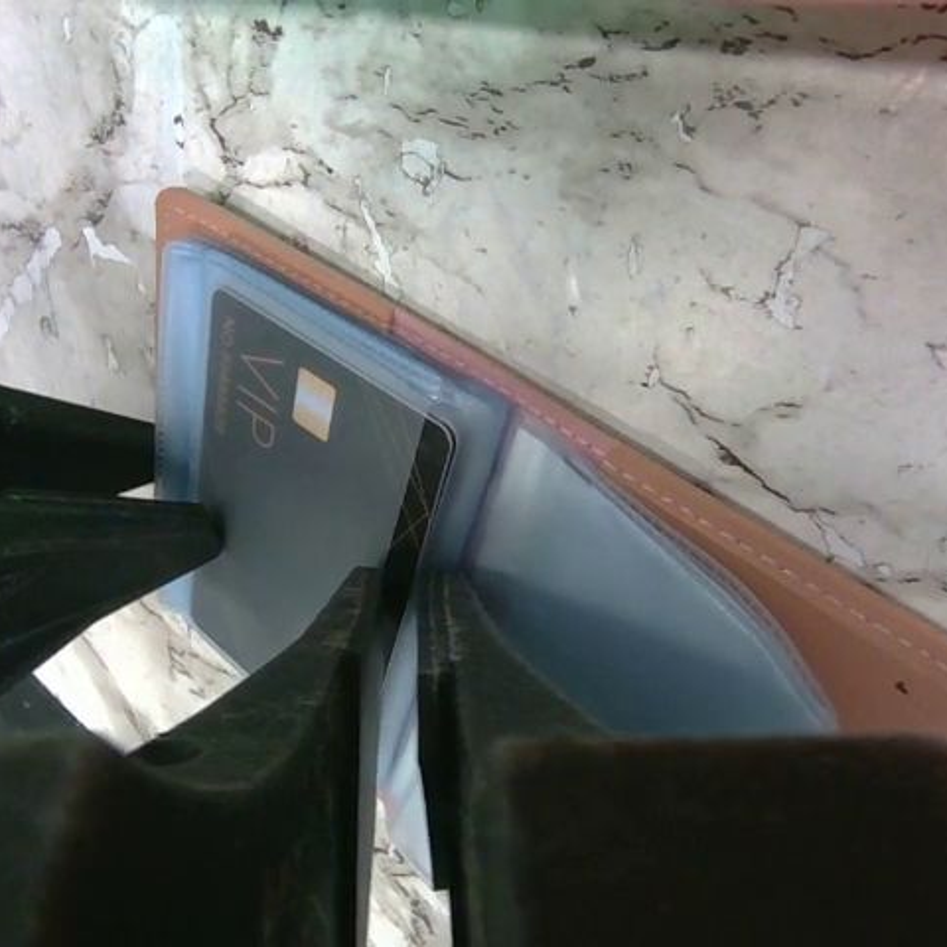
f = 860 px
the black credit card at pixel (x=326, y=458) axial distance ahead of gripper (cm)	2.0
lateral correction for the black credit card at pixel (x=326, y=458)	left
